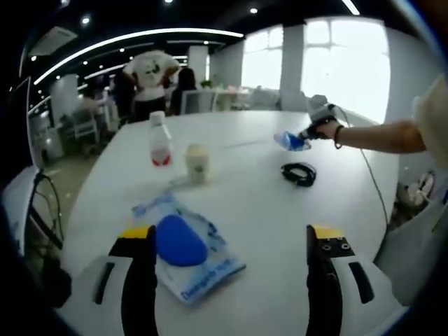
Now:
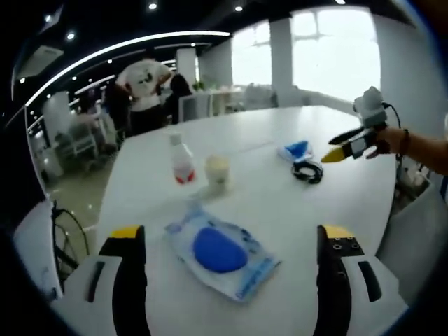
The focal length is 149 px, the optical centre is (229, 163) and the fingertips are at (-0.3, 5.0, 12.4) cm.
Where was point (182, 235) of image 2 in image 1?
[145, 218]
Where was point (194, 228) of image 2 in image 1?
[160, 213]
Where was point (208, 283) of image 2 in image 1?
[159, 274]
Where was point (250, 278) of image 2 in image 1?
[202, 278]
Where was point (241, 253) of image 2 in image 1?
[203, 248]
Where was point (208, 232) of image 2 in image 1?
[173, 220]
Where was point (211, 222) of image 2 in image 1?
[179, 210]
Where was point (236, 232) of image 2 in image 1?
[202, 225]
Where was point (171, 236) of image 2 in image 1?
[135, 217]
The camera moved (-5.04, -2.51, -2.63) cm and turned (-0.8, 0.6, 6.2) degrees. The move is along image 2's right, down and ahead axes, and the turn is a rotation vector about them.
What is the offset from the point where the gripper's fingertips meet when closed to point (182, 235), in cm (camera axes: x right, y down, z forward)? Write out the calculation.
Match in image 1: (145, 218)
Lens distortion: too large to triangulate
Depth ≈ 25.3 cm
Right of the camera ≈ -9.2 cm
Down from the camera ≈ 13.7 cm
From the fingertips = (right, down, depth) - fingertips = (-9.2, 13.7, 25.3) - (-0.3, 5.0, 12.4) = (-8.9, 8.7, 12.9) cm
Is that point where the fingertips would close? no
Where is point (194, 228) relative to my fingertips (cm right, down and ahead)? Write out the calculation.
Match in image 1: (160, 213)
Lens distortion: too large to triangulate
Depth ≈ 26.8 cm
Right of the camera ≈ -7.0 cm
Down from the camera ≈ 12.7 cm
From the fingertips = (right, down, depth) - fingertips = (-7.0, 12.7, 26.8) - (-0.3, 5.0, 12.4) = (-6.7, 7.7, 14.4) cm
Is that point where the fingertips would close? no
